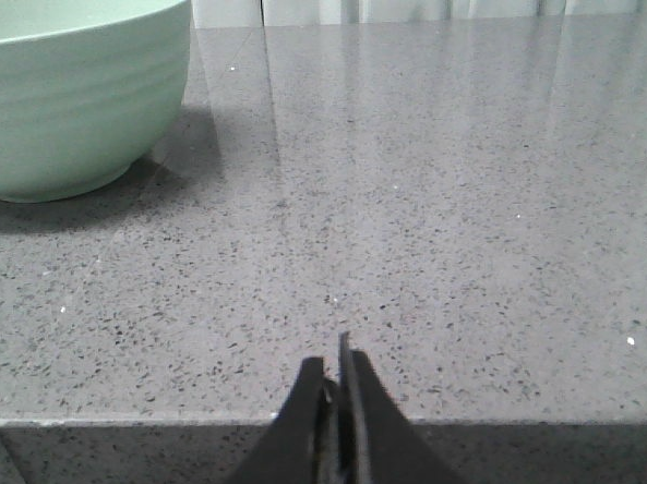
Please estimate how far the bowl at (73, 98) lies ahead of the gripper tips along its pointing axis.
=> 15.9 cm
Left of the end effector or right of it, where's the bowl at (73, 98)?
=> left
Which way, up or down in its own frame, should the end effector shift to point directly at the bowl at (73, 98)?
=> up
